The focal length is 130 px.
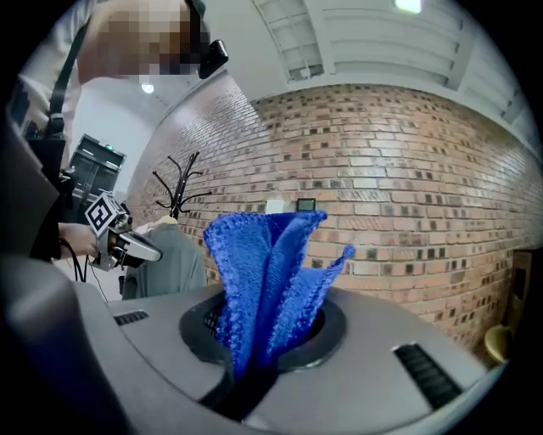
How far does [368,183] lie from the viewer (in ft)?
1.62

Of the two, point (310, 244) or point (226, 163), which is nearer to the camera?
point (310, 244)

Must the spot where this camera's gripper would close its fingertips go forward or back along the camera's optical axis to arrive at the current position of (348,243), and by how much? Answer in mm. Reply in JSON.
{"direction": "forward", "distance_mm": 377}

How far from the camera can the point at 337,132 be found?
1.973 feet

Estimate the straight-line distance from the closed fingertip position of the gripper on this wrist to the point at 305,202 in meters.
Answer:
0.52

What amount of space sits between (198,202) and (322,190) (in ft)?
2.82

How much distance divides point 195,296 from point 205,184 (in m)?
1.01

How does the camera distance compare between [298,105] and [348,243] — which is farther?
[298,105]

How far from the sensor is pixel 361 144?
538 mm

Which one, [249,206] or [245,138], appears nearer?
[249,206]

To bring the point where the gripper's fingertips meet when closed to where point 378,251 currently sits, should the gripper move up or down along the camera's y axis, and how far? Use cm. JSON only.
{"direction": "down", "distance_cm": 9.5}

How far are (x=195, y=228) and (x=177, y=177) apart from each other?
2.390 ft

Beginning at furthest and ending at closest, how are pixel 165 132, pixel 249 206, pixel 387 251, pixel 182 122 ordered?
1. pixel 165 132
2. pixel 182 122
3. pixel 249 206
4. pixel 387 251

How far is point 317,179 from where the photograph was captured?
59.5cm

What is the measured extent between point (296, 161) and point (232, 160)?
1.565ft

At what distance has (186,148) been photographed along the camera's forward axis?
4.088 ft

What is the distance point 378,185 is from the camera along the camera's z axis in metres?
0.47

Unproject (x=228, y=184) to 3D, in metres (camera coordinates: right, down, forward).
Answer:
(-0.287, -0.205, 0.813)

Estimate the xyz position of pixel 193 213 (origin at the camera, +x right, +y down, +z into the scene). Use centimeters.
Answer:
(-60.0, -1.5, 89.7)

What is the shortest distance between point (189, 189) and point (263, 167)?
72.0 cm

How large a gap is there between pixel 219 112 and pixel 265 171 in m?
1.15

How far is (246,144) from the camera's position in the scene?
839mm

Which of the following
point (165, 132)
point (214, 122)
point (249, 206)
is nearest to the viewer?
point (249, 206)

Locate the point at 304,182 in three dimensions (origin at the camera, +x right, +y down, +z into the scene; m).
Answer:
(0.161, -0.167, 0.619)

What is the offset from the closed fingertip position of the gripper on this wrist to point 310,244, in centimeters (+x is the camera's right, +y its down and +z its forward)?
(17.9, 7.3, 43.7)

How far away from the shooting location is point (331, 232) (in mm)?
521

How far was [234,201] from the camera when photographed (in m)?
0.76
